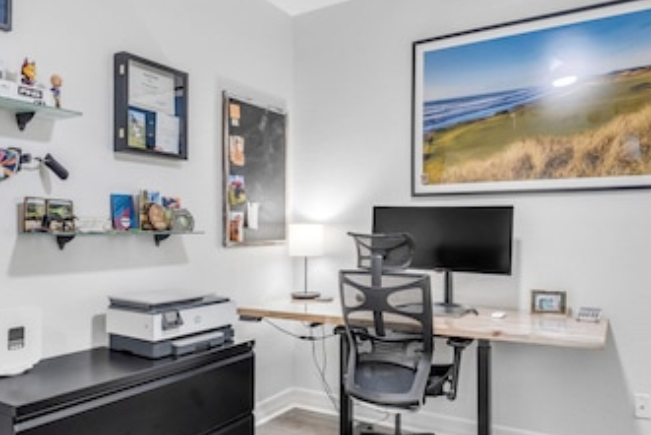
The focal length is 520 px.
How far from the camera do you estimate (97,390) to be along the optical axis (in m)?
1.82

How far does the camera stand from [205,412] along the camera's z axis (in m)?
2.21

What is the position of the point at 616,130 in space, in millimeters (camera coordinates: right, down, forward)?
(1461, -435, 2517)

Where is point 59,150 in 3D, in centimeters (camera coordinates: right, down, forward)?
(-110, -28, 222)

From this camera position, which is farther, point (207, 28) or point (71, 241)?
point (207, 28)

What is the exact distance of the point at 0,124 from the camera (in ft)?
6.64

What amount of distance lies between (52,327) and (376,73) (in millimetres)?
2292

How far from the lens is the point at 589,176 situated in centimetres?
259

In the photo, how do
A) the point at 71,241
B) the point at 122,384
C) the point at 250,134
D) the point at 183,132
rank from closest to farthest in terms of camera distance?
the point at 122,384 < the point at 71,241 < the point at 183,132 < the point at 250,134

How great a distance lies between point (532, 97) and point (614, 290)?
3.59 feet

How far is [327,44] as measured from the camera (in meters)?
3.52

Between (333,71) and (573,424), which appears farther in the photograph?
(333,71)

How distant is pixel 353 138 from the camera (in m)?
3.40

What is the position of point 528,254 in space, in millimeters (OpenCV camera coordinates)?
(1109, 201, 2764)

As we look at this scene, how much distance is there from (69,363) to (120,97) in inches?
46.5

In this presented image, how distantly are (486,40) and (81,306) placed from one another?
8.15ft

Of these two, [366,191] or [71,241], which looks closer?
[71,241]

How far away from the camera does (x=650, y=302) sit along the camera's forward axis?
2.43m

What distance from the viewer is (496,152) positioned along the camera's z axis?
287 cm

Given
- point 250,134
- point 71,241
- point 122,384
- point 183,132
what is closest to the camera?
point 122,384

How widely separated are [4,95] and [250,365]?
148 centimetres

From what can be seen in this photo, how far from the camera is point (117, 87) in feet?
8.02

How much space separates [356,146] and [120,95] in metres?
1.49
